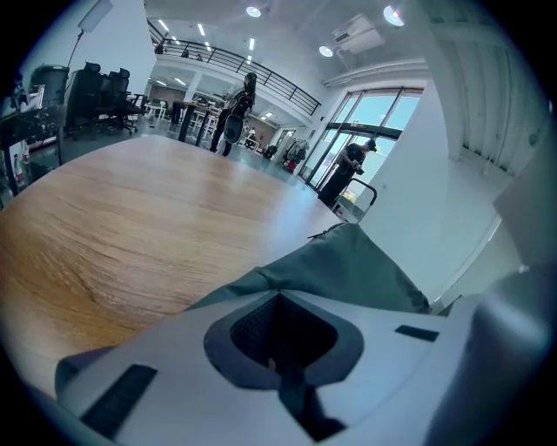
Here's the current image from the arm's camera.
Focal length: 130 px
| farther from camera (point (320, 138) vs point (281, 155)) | point (281, 155) |
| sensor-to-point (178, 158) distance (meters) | 0.32 |
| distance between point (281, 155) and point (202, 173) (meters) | 6.23 |
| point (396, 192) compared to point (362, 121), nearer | point (396, 192) |
